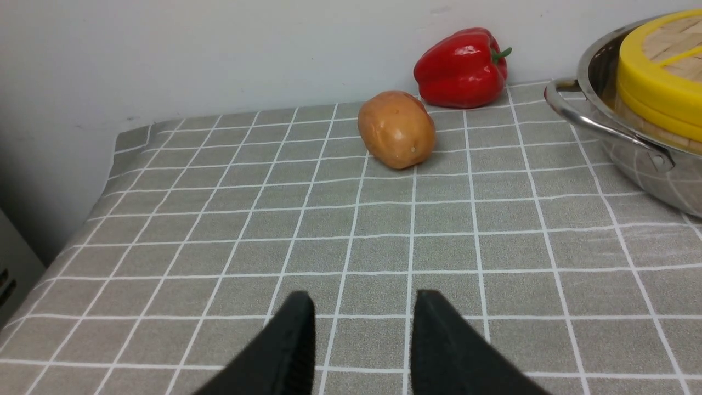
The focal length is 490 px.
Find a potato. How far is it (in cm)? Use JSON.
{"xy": [397, 129], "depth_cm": 41.0}
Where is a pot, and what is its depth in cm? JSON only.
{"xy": [630, 148], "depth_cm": 32.8}
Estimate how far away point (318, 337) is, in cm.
30.8
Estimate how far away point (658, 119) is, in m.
0.32
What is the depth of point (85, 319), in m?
0.35
